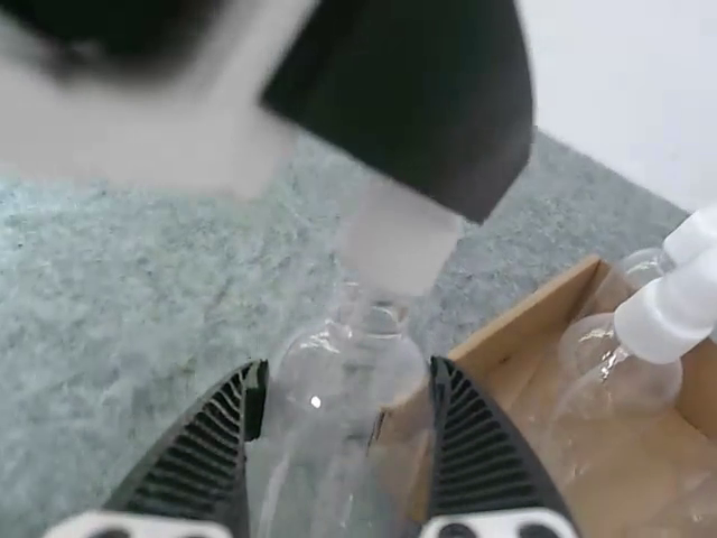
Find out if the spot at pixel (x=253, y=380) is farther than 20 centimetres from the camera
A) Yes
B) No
B
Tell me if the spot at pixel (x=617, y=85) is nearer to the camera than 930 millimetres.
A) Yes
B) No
A
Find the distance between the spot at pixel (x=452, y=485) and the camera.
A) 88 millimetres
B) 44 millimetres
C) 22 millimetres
A
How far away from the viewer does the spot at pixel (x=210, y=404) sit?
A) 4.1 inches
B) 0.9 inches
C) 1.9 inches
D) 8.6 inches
A
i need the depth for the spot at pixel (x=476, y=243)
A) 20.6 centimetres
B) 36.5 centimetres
B
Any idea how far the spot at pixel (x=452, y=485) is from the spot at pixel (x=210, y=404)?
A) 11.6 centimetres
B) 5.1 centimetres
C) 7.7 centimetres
B
